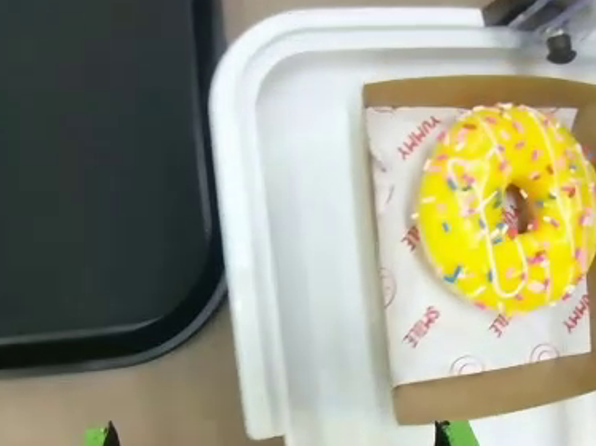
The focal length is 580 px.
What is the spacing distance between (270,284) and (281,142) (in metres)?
0.06

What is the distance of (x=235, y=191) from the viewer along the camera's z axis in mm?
233

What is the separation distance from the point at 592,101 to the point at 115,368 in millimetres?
264

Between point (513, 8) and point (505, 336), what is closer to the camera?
point (513, 8)

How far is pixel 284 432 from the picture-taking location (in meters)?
0.23

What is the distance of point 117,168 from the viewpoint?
0.828 ft

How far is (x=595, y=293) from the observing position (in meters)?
0.26

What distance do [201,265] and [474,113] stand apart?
13.8cm

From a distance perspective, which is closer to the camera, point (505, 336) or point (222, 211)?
point (222, 211)

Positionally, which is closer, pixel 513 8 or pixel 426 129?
pixel 513 8

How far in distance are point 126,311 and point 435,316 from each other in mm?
141

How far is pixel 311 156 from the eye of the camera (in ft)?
0.84

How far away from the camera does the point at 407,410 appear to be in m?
0.24

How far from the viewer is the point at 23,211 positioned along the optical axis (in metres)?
0.25

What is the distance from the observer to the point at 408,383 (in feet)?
0.83

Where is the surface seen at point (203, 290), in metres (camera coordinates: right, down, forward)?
(-0.041, 0.029, 0.248)

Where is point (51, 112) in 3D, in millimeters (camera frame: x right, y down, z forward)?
(-116, -53, 251)

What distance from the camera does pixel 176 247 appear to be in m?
0.25

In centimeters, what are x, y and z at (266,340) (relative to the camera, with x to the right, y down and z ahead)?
(-1.3, 4.7, 23.1)

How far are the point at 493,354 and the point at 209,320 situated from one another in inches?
5.33

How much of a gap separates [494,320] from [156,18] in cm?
21.8
